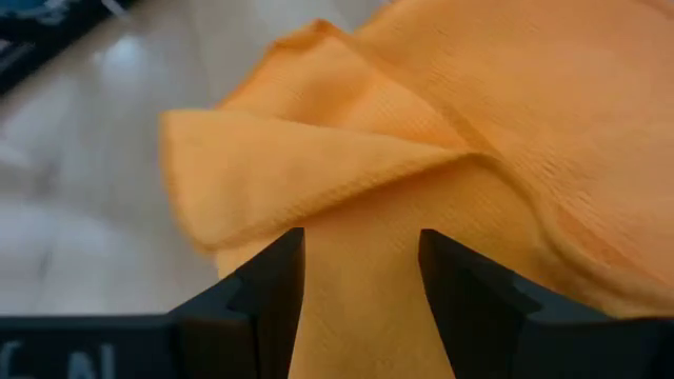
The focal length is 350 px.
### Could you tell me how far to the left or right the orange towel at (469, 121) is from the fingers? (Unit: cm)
Probably 4.2 centimetres right.

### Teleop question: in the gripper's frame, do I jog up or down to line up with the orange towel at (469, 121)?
Go up.

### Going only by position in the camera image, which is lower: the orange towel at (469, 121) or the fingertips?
The fingertips are lower in the camera image.

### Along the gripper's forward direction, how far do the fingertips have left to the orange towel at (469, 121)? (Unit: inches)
1.5 inches more.

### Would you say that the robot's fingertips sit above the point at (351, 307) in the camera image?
Yes.

